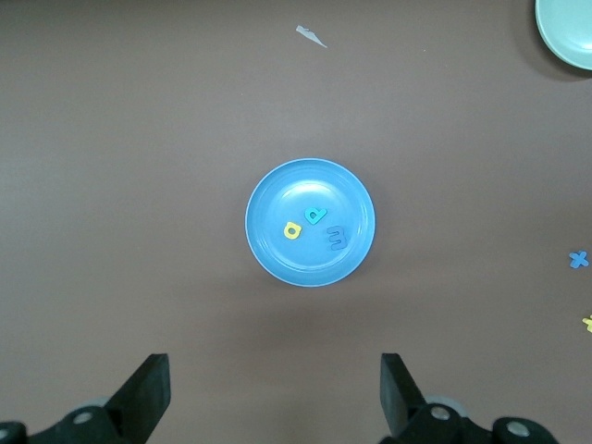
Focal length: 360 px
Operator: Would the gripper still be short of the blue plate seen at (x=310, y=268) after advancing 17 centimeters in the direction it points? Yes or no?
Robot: Yes
